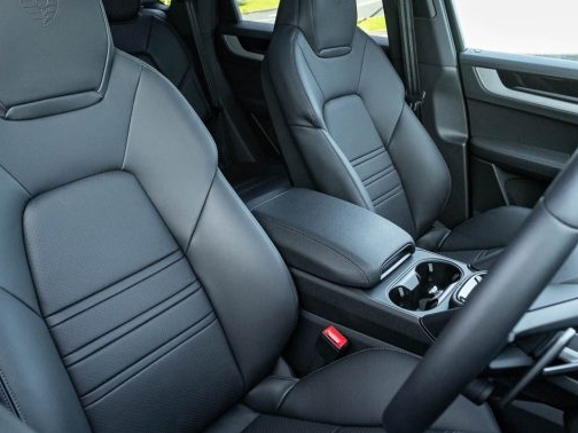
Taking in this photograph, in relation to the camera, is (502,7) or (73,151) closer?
(73,151)

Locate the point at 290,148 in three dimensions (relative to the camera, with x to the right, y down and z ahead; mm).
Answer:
(9, -245, 2217)

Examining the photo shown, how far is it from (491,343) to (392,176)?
1769 millimetres

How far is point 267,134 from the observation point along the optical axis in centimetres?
342

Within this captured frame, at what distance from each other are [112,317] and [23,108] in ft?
1.45

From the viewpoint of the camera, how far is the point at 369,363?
1.42 meters

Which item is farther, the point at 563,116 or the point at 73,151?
the point at 563,116

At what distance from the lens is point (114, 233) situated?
132cm

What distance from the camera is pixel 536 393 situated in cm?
112

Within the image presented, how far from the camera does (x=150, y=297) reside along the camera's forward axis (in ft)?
4.39

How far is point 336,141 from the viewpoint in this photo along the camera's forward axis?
2233mm

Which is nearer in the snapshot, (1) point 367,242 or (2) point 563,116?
(1) point 367,242

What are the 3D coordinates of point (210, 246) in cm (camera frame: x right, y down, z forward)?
(-17, 7, 142)

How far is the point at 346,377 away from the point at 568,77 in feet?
5.46

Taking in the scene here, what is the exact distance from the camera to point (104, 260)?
1.28 m

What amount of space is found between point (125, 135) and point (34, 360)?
527 mm

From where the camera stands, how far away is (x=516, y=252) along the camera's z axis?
2.31 ft

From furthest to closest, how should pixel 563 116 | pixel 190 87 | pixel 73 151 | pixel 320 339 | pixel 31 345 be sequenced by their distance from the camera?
pixel 190 87
pixel 563 116
pixel 320 339
pixel 73 151
pixel 31 345

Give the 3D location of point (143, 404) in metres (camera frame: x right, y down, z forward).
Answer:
(-0.28, 0.37, 1.27)

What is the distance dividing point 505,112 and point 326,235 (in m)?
1.33

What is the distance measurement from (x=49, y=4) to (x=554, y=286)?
3.55 feet

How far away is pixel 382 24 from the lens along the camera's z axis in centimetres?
286

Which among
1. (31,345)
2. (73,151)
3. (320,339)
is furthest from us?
(320,339)
